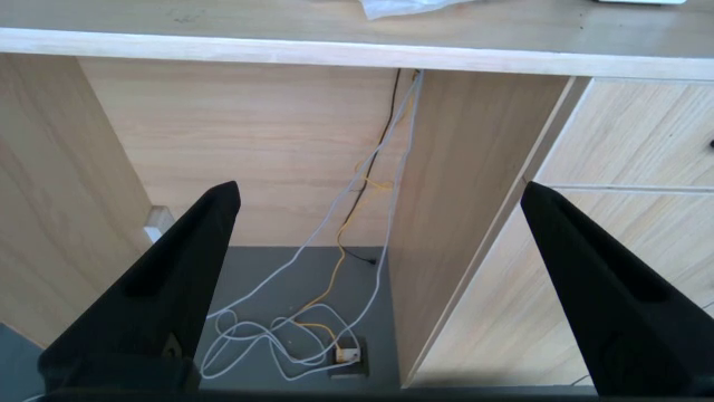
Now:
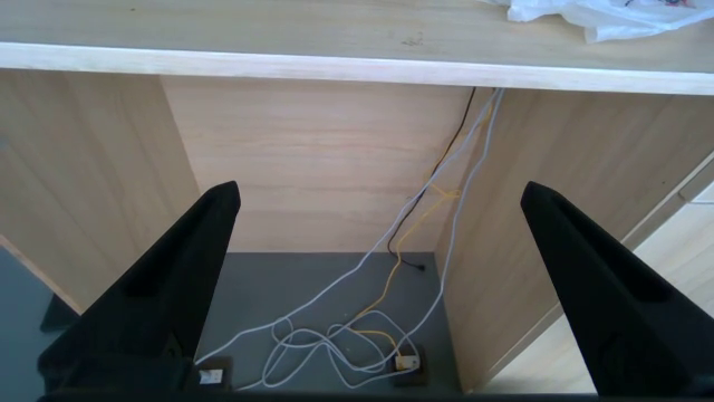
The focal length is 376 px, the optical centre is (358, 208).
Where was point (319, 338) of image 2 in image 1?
[261, 331]
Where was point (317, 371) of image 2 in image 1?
[257, 363]
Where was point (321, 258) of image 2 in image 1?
[272, 251]
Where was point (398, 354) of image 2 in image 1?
[337, 347]
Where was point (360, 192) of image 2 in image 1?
[302, 185]
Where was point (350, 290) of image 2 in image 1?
[298, 284]
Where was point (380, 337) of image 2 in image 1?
[321, 330]
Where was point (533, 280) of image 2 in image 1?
[441, 271]
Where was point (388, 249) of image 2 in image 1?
[338, 243]
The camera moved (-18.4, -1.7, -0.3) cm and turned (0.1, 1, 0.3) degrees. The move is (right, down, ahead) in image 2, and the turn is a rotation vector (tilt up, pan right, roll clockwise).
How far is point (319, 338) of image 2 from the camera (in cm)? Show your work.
Same point in image 1: (261, 331)
Lens distortion: small
Without the rotation = (261, 331) rotated by (-0.1, -1, -0.3) degrees = (255, 333)
Shift in x = 255 - 319 = -64 px
Pixels from centre = 255 - 358 = -103 px
Depth = (focal length * move right - pixels from centre * move ahead) / shift = (376 * (-18.4) - (-103) * (-0.3)) / (-64) = (-6918.4 - 30.9) / (-64) = -6949.3 / (-64) = 108.6 cm
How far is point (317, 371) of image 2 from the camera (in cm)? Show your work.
Same point in image 1: (257, 363)
Lens distortion: small
Without the rotation = (257, 363) rotated by (-0.1, -1, -0.3) degrees = (251, 365)
Shift in x = 251 - 317 = -66 px
Pixels from centre = 251 - 358 = -107 px
Depth = (focal length * move right - pixels from centre * move ahead) / shift = (376 * (-18.4) - (-107) * (-0.3)) / (-66) = (-6918.4 - 32.1) / (-66) = -6950.5 / (-66) = 105.3 cm
